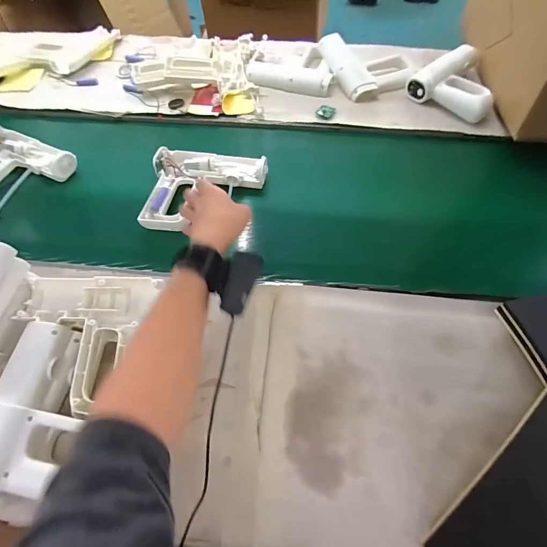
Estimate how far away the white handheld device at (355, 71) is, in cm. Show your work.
Edge pixels: (317, 45), (409, 78)
True span ~ 23.6 cm
Apparent span = sqrt((409 - 317)**2 + (78 - 45)**2) = 98 px
Focal length ~ 340 px
Distance from the camera = focal length * true span / apparent span = 340 * 23.6 / 98 = 81.9 cm
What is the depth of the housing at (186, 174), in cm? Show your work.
Edge pixels: (152, 165), (266, 176)
True span ~ 21.6 cm
Apparent span = sqrt((266 - 152)**2 + (176 - 165)**2) = 115 px
Distance from the camera = focal length * true span / apparent span = 340 * 21.6 / 115 = 63.9 cm
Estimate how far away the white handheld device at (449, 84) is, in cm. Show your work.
Edge pixels: (406, 91), (491, 91)
True span ~ 19.2 cm
Apparent span = 491 - 406 = 85 px
Distance from the camera = focal length * true span / apparent span = 340 * 19.2 / 85 = 76.8 cm
